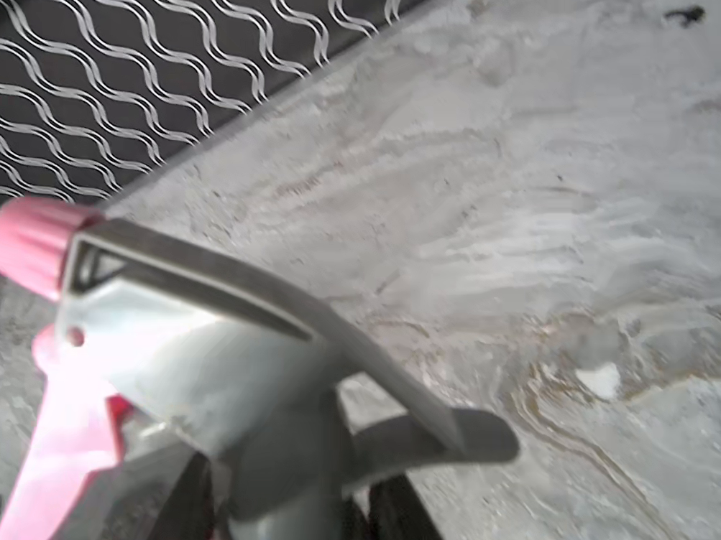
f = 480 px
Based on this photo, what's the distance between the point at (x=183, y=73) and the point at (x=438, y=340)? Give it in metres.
0.355
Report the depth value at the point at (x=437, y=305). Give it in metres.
0.360
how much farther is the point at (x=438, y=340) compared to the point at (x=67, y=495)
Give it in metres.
0.242
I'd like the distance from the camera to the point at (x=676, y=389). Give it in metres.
0.293
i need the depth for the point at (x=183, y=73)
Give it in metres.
0.470
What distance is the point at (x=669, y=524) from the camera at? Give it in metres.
0.282
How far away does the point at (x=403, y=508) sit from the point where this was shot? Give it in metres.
0.083
